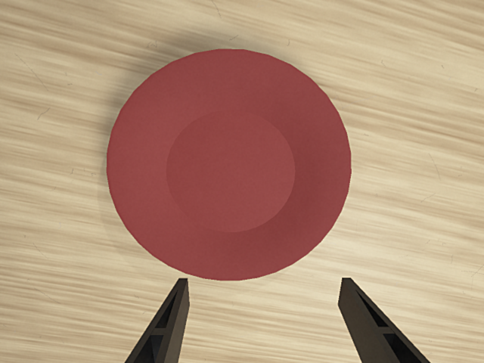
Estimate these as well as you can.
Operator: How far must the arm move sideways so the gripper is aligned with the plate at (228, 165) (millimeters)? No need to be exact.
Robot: left: 18 mm
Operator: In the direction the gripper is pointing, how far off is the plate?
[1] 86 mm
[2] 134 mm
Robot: [2] 134 mm
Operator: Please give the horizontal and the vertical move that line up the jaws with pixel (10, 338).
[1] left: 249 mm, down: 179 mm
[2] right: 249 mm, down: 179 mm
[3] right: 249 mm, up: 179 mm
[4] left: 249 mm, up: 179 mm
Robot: [1] left: 249 mm, down: 179 mm
